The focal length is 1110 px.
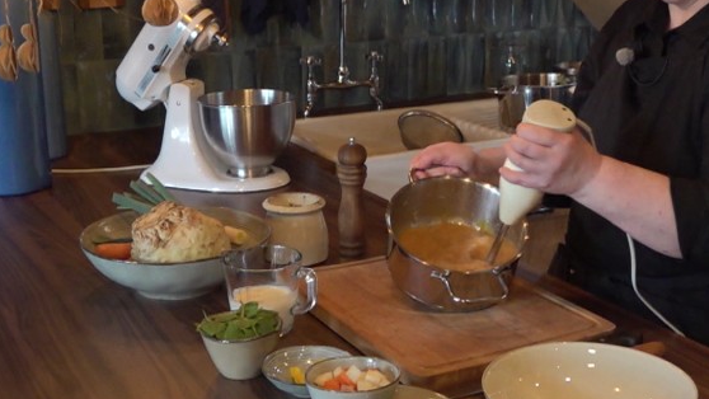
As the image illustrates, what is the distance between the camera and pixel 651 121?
5.66 feet

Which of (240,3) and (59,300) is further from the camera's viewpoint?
(240,3)

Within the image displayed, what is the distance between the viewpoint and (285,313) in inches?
60.3

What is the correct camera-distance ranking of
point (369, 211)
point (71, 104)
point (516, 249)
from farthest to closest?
point (71, 104)
point (369, 211)
point (516, 249)

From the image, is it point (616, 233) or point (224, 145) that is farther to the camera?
point (224, 145)

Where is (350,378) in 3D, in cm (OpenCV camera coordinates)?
(0, 20, 127)

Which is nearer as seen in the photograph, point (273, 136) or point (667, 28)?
point (667, 28)

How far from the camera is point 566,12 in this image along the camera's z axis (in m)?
3.53

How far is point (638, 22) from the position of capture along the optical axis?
1813 mm

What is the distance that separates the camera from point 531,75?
3205mm

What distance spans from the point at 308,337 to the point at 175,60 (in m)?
1.01

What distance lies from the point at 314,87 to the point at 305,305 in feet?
5.33

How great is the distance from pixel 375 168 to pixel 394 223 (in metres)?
0.94

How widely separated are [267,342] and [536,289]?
1.49 ft

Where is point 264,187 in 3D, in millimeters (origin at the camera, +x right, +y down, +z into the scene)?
(-187, -26, 2337)

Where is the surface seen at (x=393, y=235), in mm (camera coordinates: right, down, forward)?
(56, 52, 1613)

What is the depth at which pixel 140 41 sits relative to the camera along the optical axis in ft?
7.92

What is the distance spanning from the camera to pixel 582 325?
1517 mm

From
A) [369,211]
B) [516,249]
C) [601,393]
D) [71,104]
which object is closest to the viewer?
[601,393]

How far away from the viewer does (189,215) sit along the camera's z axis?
1.68 m

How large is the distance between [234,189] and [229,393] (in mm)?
962

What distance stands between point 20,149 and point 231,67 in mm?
875

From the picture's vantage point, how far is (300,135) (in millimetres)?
2884
